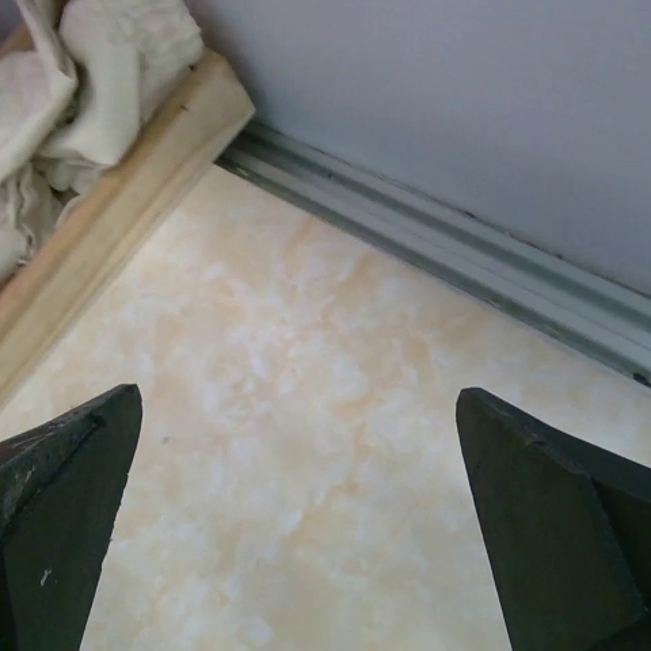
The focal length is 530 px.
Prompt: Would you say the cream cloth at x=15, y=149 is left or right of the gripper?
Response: left

